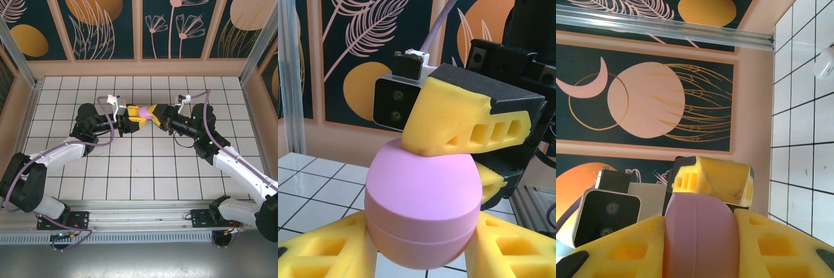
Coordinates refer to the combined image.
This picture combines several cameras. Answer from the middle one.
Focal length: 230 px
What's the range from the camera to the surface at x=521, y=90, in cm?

10.8cm from the camera.

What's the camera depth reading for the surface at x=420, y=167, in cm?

It's about 8.1cm away.

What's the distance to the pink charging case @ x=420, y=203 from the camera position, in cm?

Somewhere near 6.5cm.

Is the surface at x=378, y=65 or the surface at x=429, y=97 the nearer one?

Should be the surface at x=429, y=97.

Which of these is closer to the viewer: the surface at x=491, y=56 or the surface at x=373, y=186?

The surface at x=373, y=186, I think.

